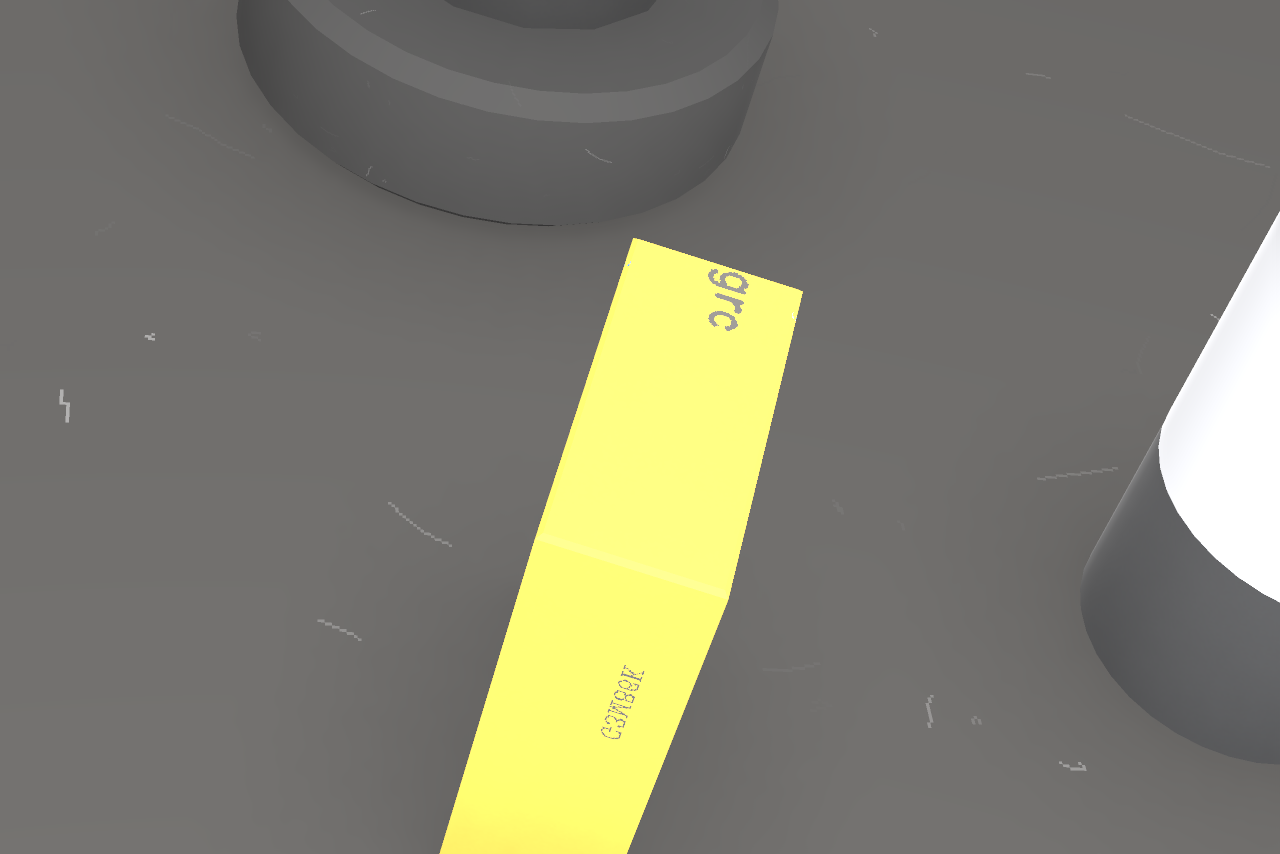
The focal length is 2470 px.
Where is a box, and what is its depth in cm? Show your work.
Pixel: (628, 560)
Opposite edges: (533, 544), (726, 603)
Size in pixels = sqrt((726 - 533)^2 + (603 - 544)^2) = 202 px
True size ≈ 2.7 cm
Distance = focal length * true size / size in pixels = 2470 * 2.7 / 202 = 33.0 cm
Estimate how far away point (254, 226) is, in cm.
48.3
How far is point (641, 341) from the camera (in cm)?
36.1
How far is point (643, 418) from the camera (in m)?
0.350
